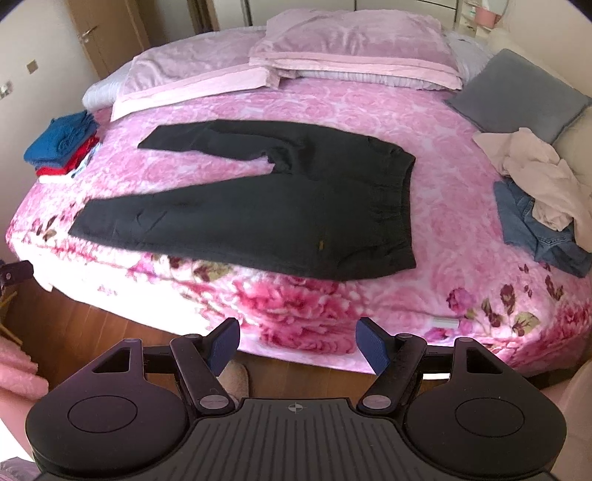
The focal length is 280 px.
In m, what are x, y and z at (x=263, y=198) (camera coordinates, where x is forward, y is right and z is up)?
(0.533, -0.064, 0.114)

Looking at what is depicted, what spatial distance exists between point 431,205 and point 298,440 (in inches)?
22.49

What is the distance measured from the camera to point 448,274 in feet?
1.424

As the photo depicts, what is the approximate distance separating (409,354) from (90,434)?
0.296ft

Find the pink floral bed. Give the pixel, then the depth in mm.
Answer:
[462,229], 481 mm

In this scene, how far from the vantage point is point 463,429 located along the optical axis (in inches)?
1.66

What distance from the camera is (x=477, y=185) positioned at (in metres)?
0.543

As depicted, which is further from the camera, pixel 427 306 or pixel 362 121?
pixel 362 121

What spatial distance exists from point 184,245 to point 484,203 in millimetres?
643

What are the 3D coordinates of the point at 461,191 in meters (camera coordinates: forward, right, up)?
(0.537, 0.373, 0.149)

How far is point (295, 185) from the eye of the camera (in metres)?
0.558

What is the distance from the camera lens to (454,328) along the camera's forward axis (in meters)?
0.391

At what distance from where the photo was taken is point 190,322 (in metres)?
0.579

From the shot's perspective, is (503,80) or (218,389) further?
(503,80)

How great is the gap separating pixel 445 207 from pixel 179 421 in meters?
0.595

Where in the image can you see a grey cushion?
[518, 92]

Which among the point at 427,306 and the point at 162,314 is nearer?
the point at 427,306

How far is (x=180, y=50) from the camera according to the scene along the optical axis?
0.828m

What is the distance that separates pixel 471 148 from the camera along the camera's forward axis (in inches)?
24.13
